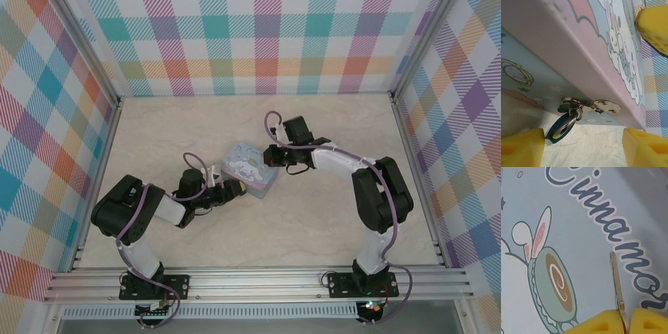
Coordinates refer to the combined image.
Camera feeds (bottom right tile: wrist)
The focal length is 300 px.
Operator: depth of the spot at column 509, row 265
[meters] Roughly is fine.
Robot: about 0.14 meters
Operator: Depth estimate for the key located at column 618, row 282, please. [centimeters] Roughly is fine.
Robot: about 10 centimeters
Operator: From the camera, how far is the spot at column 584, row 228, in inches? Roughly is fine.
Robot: about 4 inches
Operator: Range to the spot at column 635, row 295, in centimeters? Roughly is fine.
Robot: about 10 centimeters
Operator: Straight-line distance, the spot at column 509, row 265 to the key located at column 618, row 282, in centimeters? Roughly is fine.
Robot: about 6 centimeters
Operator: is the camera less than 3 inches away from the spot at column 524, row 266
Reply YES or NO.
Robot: NO
